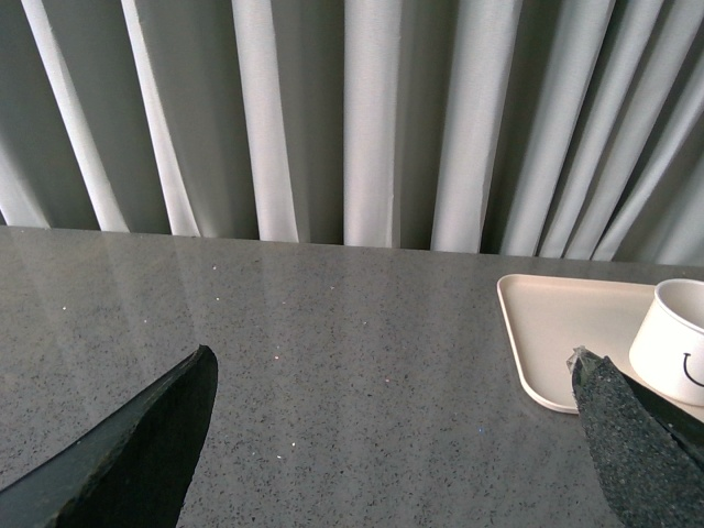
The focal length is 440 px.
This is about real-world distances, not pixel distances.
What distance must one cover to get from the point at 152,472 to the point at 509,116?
1.954ft

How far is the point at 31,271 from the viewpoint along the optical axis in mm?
595

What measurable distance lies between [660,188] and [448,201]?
280 mm

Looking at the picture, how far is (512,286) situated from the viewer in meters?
0.571

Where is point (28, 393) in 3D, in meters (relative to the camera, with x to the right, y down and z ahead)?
(-0.305, 0.116, 0.411)

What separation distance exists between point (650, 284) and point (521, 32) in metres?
0.365

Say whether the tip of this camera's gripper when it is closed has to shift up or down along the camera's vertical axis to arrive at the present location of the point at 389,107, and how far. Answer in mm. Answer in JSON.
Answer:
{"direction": "up", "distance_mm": 219}

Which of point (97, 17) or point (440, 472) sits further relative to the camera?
point (97, 17)

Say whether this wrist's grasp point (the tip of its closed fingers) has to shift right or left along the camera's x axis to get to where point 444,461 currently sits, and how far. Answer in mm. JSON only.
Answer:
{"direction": "right", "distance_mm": 67}

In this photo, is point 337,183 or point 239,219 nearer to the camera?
point 337,183

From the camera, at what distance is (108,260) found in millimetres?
620

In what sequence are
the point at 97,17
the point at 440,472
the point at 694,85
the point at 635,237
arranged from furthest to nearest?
the point at 635,237, the point at 97,17, the point at 694,85, the point at 440,472

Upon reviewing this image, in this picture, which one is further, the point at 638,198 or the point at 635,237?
the point at 635,237

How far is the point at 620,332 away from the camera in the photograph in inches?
19.46

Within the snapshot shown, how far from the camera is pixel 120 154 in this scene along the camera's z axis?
630 millimetres

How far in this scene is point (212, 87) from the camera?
575 mm

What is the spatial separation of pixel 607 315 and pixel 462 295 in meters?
0.171

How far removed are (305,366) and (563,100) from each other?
419mm

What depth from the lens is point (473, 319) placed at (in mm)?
512

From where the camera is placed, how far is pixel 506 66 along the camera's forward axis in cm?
50.0

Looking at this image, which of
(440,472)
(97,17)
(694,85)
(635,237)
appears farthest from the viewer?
(635,237)

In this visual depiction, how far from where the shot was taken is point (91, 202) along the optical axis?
2.328ft

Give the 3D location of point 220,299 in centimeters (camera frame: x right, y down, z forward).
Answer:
(-16.0, 3.6, 53.8)

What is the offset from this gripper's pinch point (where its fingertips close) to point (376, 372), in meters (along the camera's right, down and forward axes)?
(0.017, 0.080, 0.334)

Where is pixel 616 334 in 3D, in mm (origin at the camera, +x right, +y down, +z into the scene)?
(299, 73, 491)

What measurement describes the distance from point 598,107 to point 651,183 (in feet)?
0.439

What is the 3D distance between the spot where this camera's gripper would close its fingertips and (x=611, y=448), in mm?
47
